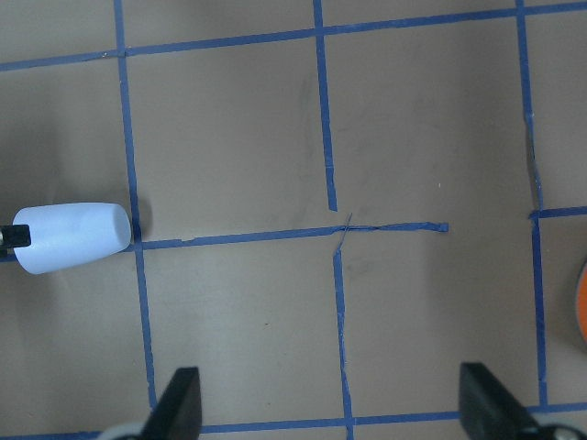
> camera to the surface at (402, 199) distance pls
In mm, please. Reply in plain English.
The estimated depth of the surface at (402, 199) from the camera is 520 mm.
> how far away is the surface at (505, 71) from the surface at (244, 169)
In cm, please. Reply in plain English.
The 3D distance between the surface at (244, 169) and the surface at (505, 71) comes to 33.3 cm.
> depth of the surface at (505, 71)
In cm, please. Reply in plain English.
Along the camera's viewing axis, the surface at (505, 71) is 50.5 cm out.
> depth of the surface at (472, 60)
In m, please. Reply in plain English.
The surface at (472, 60) lies at roughly 0.506 m from the camera.
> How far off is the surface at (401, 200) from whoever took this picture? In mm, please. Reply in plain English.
The z-distance from the camera to the surface at (401, 200) is 520 mm.
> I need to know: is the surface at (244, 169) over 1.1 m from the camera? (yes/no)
no
